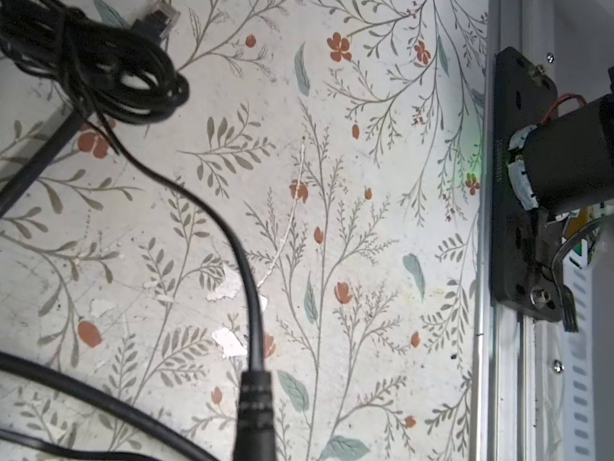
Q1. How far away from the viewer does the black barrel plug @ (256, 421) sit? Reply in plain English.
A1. Its depth is about 2.8 inches.

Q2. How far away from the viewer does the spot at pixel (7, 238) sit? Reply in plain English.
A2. Its depth is about 6.0 inches.

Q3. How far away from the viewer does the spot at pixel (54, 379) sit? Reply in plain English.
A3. Its depth is about 5.6 inches.

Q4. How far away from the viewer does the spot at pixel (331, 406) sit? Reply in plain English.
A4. Its depth is about 8.6 inches.

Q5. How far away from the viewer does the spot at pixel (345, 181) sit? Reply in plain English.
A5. Its depth is about 10.3 inches.

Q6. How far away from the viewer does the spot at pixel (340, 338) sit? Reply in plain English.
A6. Its depth is about 9.1 inches.

